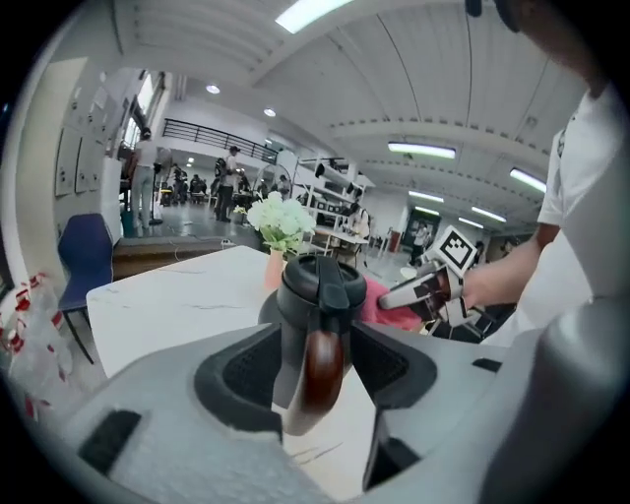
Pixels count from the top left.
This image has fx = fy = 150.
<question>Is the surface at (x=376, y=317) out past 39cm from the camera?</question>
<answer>no</answer>
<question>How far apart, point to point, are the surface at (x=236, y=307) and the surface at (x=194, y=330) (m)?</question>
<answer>0.121m</answer>
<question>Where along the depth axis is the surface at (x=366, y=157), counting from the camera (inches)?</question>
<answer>147.7in</answer>
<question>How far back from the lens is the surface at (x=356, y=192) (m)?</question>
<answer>3.771m</answer>
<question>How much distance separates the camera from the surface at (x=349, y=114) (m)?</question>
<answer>2.174m</answer>
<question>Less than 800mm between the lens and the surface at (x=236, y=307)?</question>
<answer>yes</answer>
